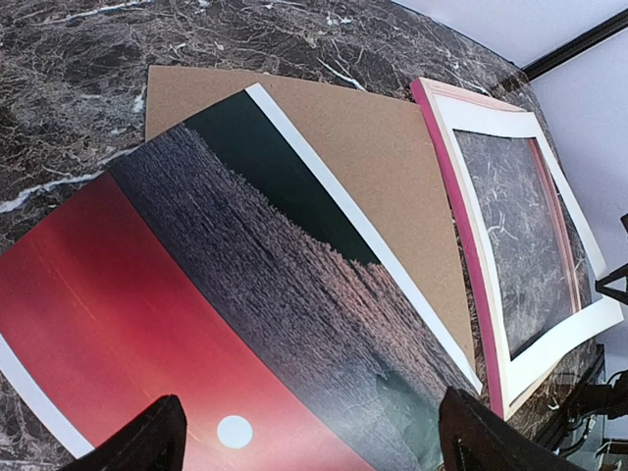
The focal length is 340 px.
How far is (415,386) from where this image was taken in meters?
0.282

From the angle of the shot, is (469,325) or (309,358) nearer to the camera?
(309,358)

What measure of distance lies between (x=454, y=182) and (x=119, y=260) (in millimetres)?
337

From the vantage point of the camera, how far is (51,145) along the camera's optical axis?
0.624 ft

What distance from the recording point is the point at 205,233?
22.8cm

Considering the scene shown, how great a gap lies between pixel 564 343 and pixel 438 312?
29.9cm

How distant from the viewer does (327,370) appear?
24.6cm

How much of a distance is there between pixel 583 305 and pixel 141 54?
2.752 feet

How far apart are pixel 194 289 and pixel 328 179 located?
144 mm

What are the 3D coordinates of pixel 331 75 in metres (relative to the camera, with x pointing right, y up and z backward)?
(0.027, 0.168, -0.323)

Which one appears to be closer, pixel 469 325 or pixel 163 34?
pixel 163 34

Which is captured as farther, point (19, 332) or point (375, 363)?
point (375, 363)

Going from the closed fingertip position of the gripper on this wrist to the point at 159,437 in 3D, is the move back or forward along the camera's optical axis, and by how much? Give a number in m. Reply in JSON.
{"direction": "back", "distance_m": 0.018}

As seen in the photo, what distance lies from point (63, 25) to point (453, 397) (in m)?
0.372

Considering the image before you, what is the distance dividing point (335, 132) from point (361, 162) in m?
0.037

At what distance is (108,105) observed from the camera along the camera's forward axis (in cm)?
21.6

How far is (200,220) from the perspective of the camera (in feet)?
0.748

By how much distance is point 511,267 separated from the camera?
401 mm

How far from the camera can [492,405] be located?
32.8cm

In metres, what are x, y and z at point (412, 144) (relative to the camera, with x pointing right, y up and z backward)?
(0.118, 0.101, -0.349)

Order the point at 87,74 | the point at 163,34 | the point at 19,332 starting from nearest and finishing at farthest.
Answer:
1. the point at 19,332
2. the point at 87,74
3. the point at 163,34

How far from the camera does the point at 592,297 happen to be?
0.565 meters

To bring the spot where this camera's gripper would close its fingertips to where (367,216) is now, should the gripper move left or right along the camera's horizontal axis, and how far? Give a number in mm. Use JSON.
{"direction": "right", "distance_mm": 53}

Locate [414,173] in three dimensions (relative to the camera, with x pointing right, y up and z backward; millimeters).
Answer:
(115, 67, -339)

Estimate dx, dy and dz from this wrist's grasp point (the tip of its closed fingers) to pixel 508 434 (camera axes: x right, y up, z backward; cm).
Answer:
(4.6, 0.7, 3.2)

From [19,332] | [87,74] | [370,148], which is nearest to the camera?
[19,332]

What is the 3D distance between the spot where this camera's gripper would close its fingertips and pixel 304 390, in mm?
155
